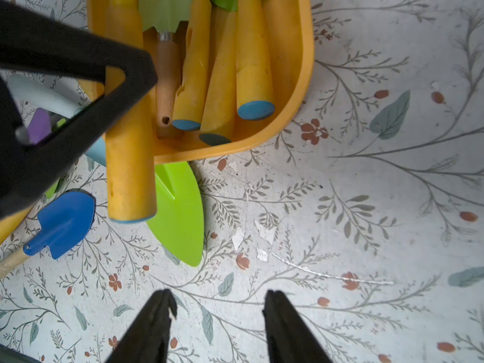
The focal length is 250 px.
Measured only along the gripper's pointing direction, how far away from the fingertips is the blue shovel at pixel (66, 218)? 17.8 cm
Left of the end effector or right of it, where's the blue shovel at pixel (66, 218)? Left
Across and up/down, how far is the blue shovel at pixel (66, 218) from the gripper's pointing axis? 19.0 cm left / 10.4 cm down
